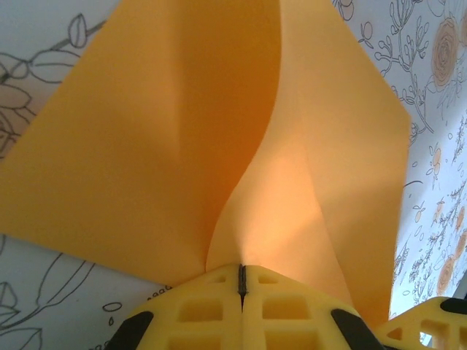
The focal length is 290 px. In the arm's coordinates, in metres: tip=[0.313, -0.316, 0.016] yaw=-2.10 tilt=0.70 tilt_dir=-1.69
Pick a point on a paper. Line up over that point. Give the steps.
Paper: at (190, 96)
Where the gripper would land: (239, 278)
Error right in the picture ≈ -0.016 m
Error up in the picture ≈ 0.058 m
Picture right, in the arm's axes = (cos(yaw), sin(yaw)) = (cos(-2.10), sin(-2.10)) = (-0.505, -0.863)
Picture up, in the arm's axes = (-sin(yaw), cos(yaw)) = (0.863, -0.505)
Move = error right × picture right + error up × picture up = -0.016 × (-0.505, -0.863) + 0.058 × (0.863, -0.505) = (0.058, -0.015) m
Goal = tip + move = (0.313, -0.316) + (0.058, -0.015) = (0.371, -0.331) m
Distance to move = √(0.058² + (-0.015)²) = 0.060 m
Lined up before moving (within 0.02 m)? 0.060 ≥ 0.02, so no
